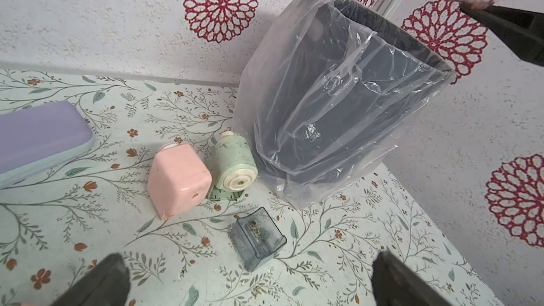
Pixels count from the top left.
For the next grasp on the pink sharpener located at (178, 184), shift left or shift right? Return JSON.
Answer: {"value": "left"}
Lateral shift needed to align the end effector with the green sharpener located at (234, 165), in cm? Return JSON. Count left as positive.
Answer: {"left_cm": 3.0}
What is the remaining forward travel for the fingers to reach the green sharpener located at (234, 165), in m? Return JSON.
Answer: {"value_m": 0.222}
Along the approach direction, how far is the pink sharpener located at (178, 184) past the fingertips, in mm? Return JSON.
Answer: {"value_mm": 174}
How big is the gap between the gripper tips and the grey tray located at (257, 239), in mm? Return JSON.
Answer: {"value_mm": 287}
